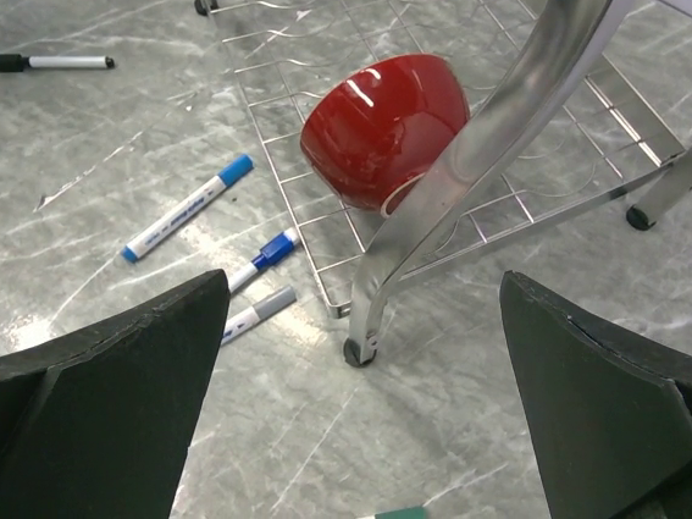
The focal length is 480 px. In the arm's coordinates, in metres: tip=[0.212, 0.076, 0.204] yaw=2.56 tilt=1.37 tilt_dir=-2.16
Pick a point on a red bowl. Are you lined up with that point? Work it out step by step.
Red bowl: pixel (382, 127)
Where the gripper would land if lowered straight down: (361, 391)
Error right in the image ≈ 0.009 m
Error up in the image ≈ 0.123 m
Image right, in the arm's axes = (cos(yaw), sin(yaw)) = (cos(2.56), sin(2.56)) = (-0.836, 0.549)
Image up, in the arm's axes = (-sin(yaw), cos(yaw)) = (-0.549, -0.836)
Move = error right · image right + error up · image up = 0.009 · (-0.836, 0.549) + 0.123 · (-0.549, -0.836) = (-0.075, -0.098) m
Goal = tip + move = (0.212, 0.076) + (-0.075, -0.098) = (0.137, -0.022) m
Distance to move = √((-0.075)² + (-0.098)²) = 0.123 m
Lined up (within 0.02 m)? 0.123 ≥ 0.02, so no
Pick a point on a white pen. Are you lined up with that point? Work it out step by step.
White pen: pixel (241, 165)
Where the gripper would land if lowered straight down: (361, 391)
Error right in the image ≈ -0.104 m
Error up in the image ≈ 0.176 m
Image right, in the arm's axes = (cos(yaw), sin(yaw)) = (cos(2.56), sin(2.56)) = (-0.836, 0.549)
Image up, in the arm's axes = (-sin(yaw), cos(yaw)) = (-0.549, -0.836)
Move = error right · image right + error up · image up = -0.104 · (-0.836, 0.549) + 0.176 · (-0.549, -0.836) = (-0.010, -0.204) m
Goal = tip + move = (0.212, 0.076) + (-0.010, -0.204) = (0.202, -0.128) m
Distance to move = √((-0.010)² + (-0.204)²) = 0.204 m
Lined up (within 0.02 m)? 0.204 ≥ 0.02, so no
